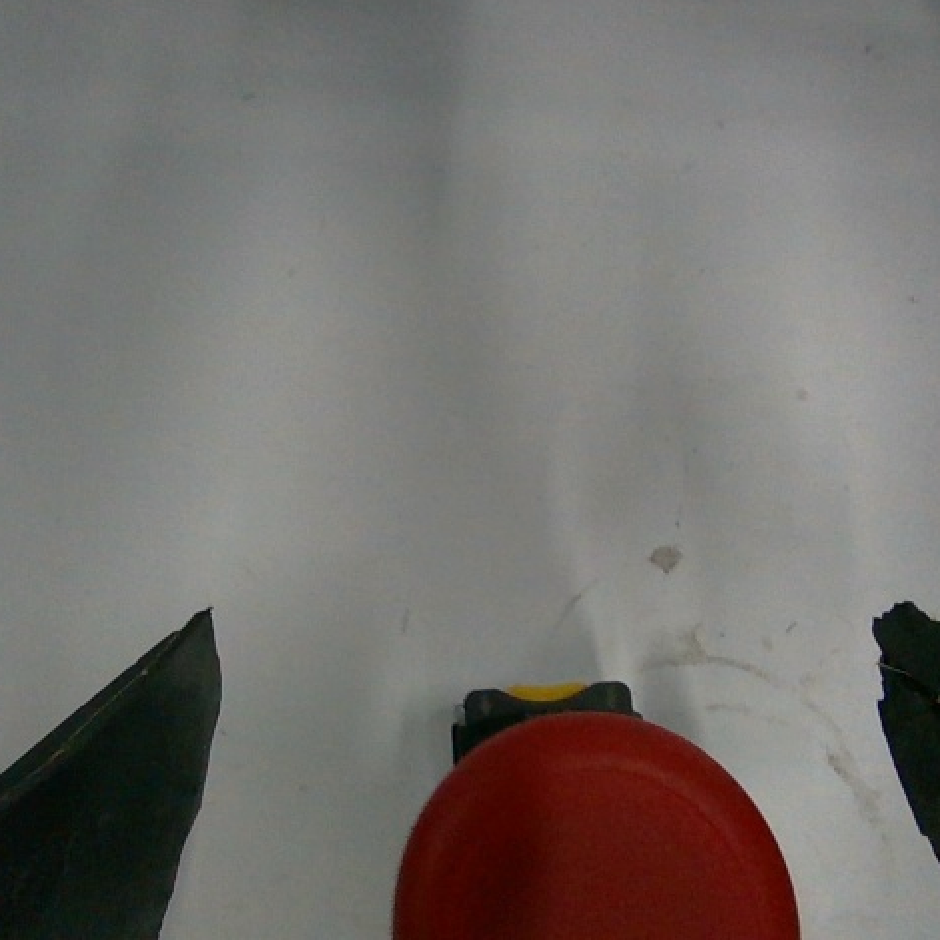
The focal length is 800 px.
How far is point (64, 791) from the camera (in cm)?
7.3
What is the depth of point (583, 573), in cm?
15.1
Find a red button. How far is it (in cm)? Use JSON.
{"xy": [597, 833], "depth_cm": 7.5}
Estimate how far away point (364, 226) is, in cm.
17.5
